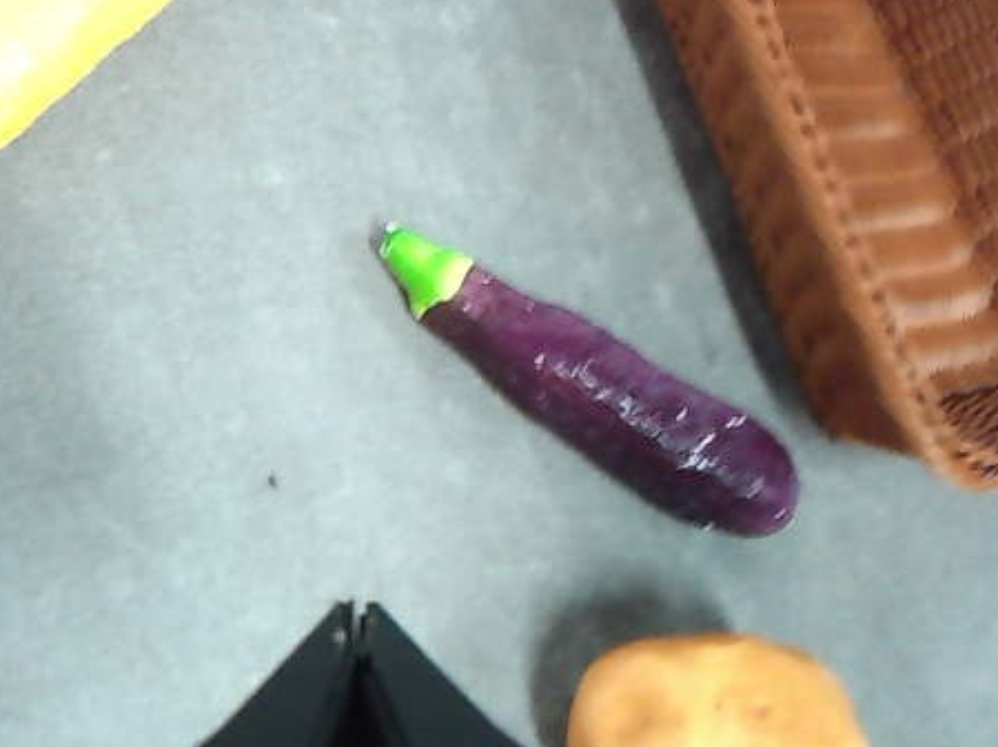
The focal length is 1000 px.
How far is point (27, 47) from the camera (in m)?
0.271
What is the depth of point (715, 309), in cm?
39.8
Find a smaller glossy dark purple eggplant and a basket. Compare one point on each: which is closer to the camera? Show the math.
Smaller glossy dark purple eggplant: pixel (673, 442), depth ≈ 32.6 cm
Basket: pixel (863, 45), depth ≈ 45.9 cm
Compare the depths: 32.6 < 45.9
Closer to the camera: smaller glossy dark purple eggplant
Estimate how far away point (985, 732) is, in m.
0.392
